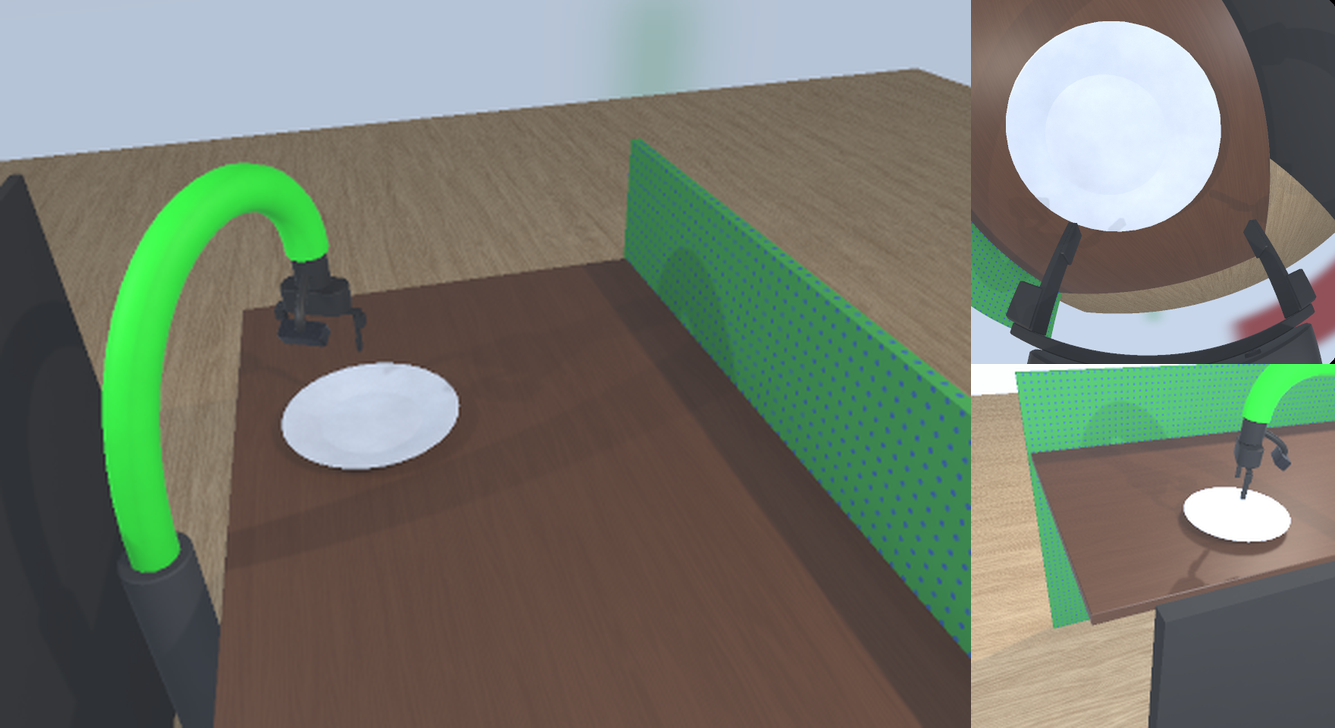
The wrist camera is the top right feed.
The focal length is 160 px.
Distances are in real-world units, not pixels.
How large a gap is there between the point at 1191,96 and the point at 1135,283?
1.515 ft

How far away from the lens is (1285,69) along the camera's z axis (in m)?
0.280

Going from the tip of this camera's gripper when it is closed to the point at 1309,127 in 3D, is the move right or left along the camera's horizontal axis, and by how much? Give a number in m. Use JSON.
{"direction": "right", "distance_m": 0.472}

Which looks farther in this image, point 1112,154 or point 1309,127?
point 1309,127

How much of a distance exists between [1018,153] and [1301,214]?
2761mm

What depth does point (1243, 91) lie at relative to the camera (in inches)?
5.91

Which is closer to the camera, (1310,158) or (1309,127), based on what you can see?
(1309,127)

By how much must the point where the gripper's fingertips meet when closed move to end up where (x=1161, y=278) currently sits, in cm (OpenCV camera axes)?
(1.7, 23.0, 29.0)

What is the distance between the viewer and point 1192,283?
2.304m

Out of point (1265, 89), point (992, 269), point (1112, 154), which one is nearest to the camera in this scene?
point (1112, 154)

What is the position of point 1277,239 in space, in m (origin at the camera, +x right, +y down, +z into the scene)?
(1.893, 0.855, 1.817)

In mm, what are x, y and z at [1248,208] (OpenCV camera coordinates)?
(172, 48, 251)

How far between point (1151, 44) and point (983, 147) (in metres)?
0.305

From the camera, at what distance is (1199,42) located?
12.2 cm

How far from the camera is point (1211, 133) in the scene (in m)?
0.160

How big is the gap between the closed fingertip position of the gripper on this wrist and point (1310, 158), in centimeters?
59.0

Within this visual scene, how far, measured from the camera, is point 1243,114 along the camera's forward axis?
0.166m

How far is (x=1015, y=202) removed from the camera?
0.226 m

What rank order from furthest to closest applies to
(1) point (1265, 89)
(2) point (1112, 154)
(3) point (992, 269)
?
(1) point (1265, 89)
(3) point (992, 269)
(2) point (1112, 154)

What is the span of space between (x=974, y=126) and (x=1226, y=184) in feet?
1.419

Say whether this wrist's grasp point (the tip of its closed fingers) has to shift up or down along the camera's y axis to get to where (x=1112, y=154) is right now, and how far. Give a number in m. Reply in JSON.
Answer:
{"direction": "up", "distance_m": 0.061}

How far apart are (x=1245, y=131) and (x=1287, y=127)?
1.529 feet

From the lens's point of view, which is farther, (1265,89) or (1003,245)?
(1265,89)

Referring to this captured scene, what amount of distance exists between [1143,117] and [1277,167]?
1.530m

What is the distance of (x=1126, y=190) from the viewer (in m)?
0.214

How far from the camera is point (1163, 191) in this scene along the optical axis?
20.8cm

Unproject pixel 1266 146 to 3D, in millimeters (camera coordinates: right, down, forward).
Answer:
(164, -50, 189)
